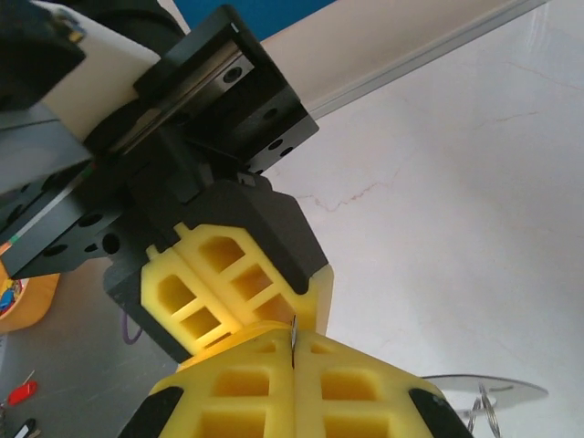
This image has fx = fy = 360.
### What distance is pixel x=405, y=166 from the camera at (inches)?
21.3

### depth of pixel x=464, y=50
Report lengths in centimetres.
62.9

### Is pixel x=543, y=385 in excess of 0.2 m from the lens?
yes

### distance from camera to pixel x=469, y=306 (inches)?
16.0

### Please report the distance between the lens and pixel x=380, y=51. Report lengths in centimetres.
71.9

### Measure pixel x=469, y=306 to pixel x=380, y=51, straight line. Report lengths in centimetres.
53.8

